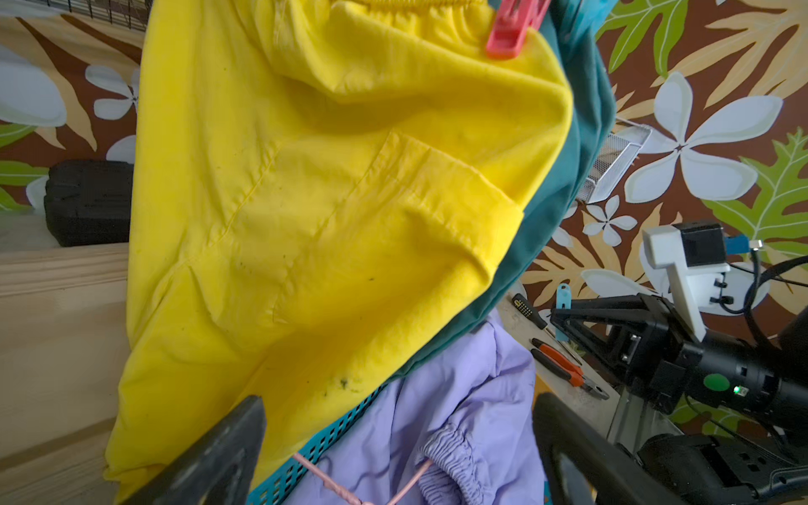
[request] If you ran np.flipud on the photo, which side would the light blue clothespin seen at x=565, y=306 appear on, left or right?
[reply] right
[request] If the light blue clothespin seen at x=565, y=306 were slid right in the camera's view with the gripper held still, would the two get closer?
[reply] no
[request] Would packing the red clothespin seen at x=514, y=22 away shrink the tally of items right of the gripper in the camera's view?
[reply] yes
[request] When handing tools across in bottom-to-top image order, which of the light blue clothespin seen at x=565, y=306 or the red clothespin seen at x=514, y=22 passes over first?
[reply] the light blue clothespin
